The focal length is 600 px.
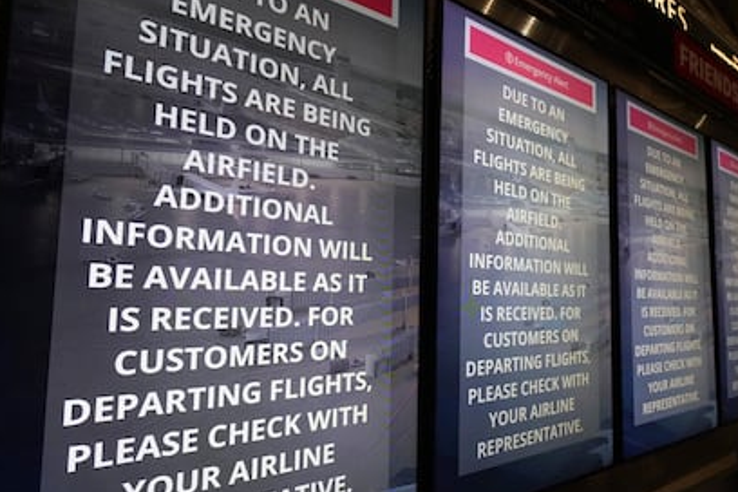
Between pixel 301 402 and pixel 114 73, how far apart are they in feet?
2.34

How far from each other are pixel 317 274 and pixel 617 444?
4.91ft

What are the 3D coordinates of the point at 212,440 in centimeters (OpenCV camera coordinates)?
(-28, 35, 112)

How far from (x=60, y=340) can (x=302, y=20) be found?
0.81 metres

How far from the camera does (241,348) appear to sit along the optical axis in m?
1.16

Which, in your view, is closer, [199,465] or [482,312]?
[199,465]

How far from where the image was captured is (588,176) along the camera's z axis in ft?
6.92

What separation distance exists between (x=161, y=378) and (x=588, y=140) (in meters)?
1.69

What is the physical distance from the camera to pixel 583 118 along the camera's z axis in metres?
2.12

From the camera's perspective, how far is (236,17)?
121cm

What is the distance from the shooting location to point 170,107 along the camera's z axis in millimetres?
1101

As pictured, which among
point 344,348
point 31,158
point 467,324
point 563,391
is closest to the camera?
point 31,158

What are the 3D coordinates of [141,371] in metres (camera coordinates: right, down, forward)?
(-0.38, 0.21, 1.04)

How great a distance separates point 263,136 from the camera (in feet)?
4.01

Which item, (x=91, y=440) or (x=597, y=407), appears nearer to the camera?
(x=91, y=440)

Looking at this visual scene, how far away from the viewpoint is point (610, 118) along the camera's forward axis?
2.27 metres

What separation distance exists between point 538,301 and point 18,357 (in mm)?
1400

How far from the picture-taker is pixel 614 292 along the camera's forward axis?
2.19 meters

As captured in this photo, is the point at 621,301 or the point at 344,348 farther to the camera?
the point at 621,301

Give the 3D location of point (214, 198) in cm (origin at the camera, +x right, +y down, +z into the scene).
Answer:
(-29, -9, 114)

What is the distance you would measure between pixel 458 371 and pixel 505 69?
3.02 feet

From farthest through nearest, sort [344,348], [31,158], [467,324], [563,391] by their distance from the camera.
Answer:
1. [563,391]
2. [467,324]
3. [344,348]
4. [31,158]

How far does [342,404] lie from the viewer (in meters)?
1.32
